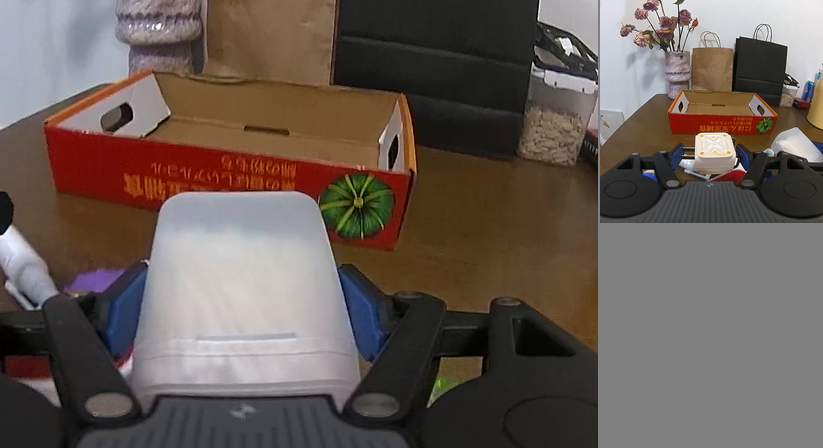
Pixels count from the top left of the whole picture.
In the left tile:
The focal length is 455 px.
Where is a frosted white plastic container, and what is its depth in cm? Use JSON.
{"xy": [244, 292], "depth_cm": 11.5}
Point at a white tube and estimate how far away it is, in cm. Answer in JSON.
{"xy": [24, 265], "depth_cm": 27.6}
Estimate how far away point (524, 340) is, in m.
0.075
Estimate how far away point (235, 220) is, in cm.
14.1
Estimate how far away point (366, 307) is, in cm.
10.6
